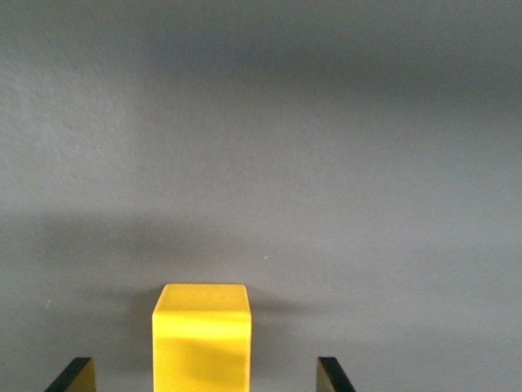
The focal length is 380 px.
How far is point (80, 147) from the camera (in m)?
0.221
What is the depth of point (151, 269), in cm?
23.4
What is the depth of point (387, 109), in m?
0.222
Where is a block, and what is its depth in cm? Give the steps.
Pixel: (202, 341)
Endpoints: (152, 342), (251, 342)
Apparent size = 251 - 152 = 99 px
True size ~ 4.9 cm
Depth = focal length * true size / apparent size = 380 * 4.9 / 99 = 18.8 cm
